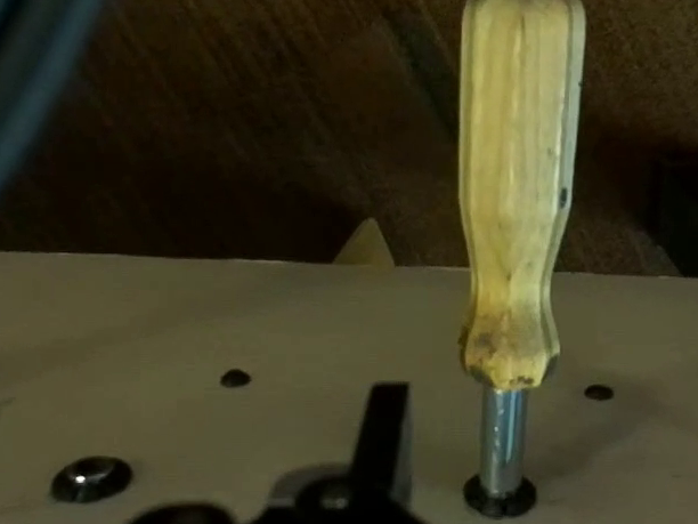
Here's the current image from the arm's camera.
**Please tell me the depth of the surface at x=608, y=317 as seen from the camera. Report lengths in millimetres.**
Approx. 461 millimetres.

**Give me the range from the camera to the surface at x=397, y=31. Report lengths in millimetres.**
Approx. 1059 millimetres.

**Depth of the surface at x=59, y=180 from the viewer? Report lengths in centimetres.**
Approx. 117.5 centimetres.

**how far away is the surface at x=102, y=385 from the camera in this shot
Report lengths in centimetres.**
Approx. 39.0 centimetres.

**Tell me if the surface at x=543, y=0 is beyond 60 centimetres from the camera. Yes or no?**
No.

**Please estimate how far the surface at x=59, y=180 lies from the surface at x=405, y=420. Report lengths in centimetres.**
Approx. 111.0 centimetres.

